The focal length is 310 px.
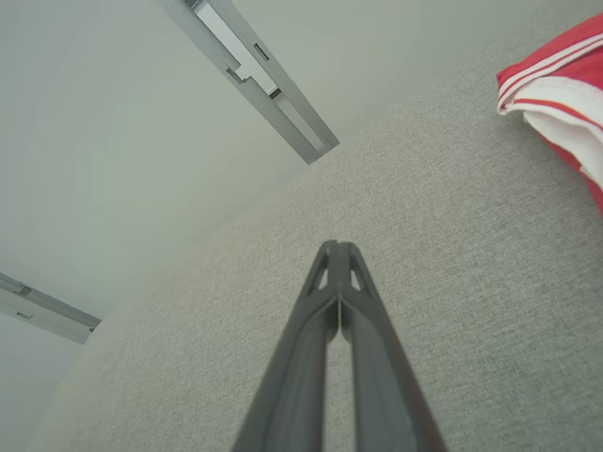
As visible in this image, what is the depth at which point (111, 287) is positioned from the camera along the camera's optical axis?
3.374ft

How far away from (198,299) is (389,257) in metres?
0.25

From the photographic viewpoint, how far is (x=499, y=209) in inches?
6.93

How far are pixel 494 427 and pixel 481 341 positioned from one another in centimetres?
3.7

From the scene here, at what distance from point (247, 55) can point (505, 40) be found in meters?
0.45

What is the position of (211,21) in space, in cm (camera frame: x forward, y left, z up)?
(55.5, 15.8, 36.4)

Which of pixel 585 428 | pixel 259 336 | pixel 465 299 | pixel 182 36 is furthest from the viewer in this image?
pixel 182 36

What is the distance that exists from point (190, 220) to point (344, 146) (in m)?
0.58

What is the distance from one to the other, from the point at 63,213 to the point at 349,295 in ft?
3.22

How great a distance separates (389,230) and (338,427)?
0.430 ft

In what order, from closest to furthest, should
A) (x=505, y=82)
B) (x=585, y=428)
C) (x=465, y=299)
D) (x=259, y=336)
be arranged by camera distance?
1. (x=585, y=428)
2. (x=465, y=299)
3. (x=505, y=82)
4. (x=259, y=336)

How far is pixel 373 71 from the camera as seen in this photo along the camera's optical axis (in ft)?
1.98

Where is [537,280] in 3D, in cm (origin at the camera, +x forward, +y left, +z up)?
(14.0, -11.5, -2.7)

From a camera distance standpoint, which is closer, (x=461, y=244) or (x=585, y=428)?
(x=585, y=428)

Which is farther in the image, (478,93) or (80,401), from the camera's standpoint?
(80,401)

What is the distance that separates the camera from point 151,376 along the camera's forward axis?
0.34m

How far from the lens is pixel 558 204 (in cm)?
15.4

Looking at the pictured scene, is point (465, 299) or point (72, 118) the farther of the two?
point (72, 118)

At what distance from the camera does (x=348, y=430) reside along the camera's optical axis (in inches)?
6.38

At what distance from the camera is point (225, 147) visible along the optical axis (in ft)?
2.34

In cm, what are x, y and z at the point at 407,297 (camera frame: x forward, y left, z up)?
(18.3, -6.5, -4.4)

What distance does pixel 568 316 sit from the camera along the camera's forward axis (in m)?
0.12

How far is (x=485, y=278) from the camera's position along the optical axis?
0.16m
